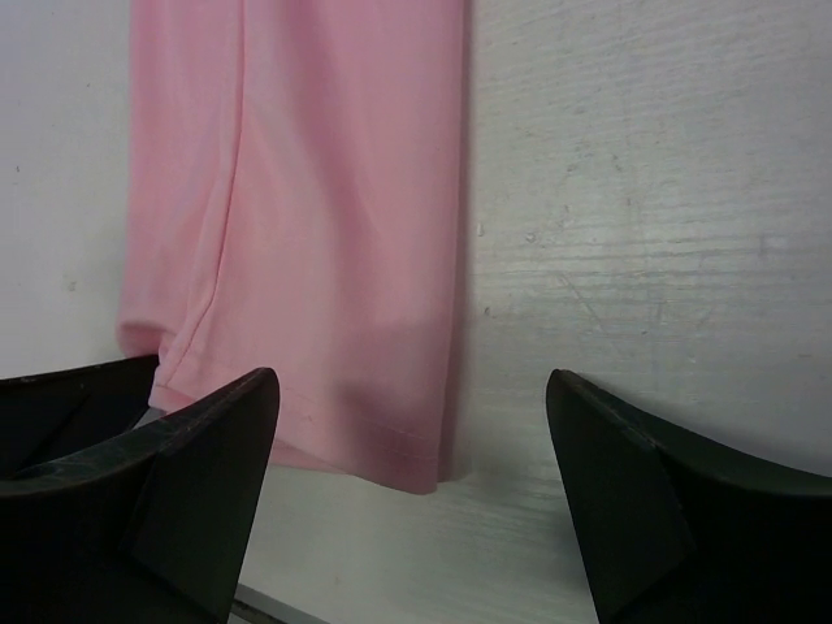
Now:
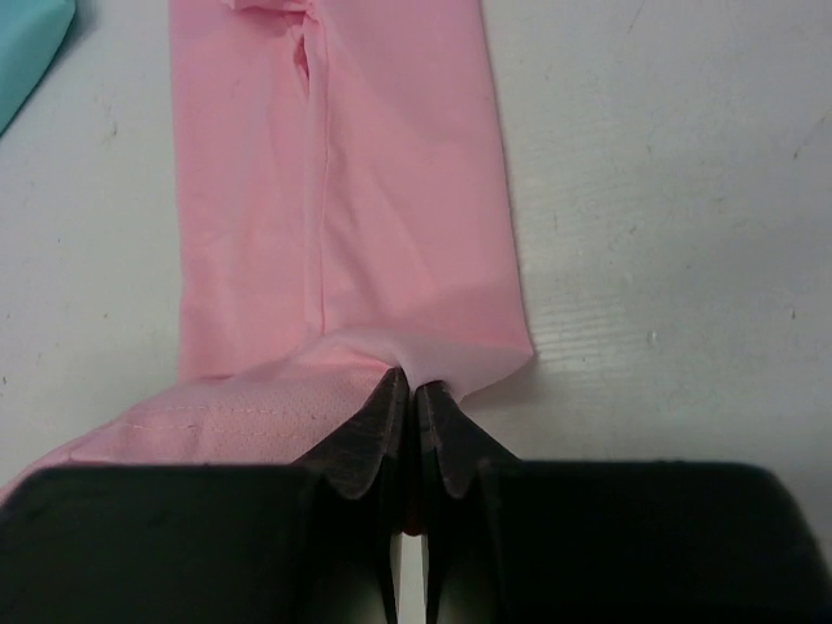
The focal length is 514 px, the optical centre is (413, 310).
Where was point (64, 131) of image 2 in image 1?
out of view
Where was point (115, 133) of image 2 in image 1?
out of view
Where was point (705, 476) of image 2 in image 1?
on the gripper
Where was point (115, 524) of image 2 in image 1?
on the gripper
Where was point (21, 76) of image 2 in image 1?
out of view
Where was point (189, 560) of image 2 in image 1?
on the gripper
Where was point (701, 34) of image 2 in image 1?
out of view
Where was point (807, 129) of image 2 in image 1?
out of view
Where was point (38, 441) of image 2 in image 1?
[42, 225]
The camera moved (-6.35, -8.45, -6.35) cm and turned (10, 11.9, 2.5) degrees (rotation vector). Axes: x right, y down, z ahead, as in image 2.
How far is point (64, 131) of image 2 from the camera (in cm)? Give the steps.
In image 1: out of view, so can't triangulate
Depth ~ 41.8 cm
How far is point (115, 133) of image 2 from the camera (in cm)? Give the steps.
In image 1: out of view, so can't triangulate
Depth ~ 39.3 cm
